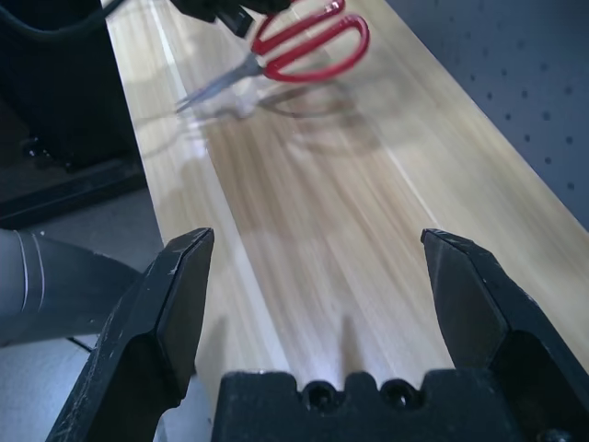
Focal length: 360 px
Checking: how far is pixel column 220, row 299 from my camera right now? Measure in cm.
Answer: 24.1 cm.
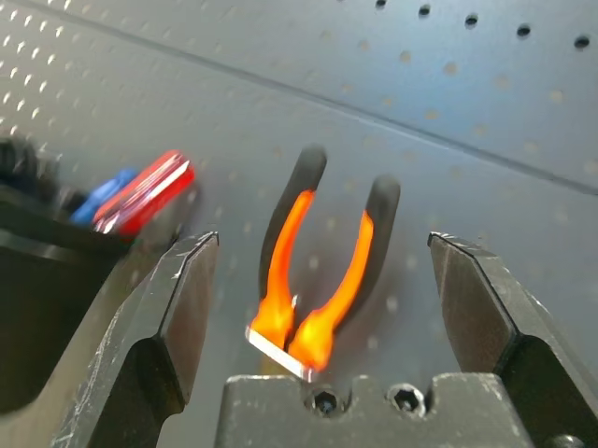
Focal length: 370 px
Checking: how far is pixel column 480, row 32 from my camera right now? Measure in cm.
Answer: 18.5 cm.
